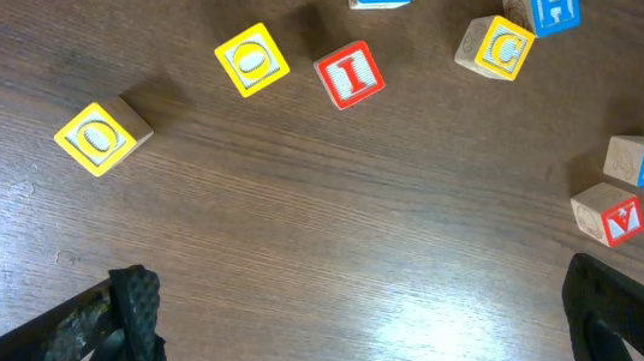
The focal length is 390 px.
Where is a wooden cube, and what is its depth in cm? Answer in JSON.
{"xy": [106, 131], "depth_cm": 20.7}
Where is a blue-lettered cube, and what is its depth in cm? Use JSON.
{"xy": [542, 5], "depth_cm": 22.9}
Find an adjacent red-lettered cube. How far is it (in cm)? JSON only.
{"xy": [346, 70], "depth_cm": 21.9}
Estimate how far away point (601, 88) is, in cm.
28.2
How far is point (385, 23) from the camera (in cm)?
24.8
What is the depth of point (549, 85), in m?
0.28
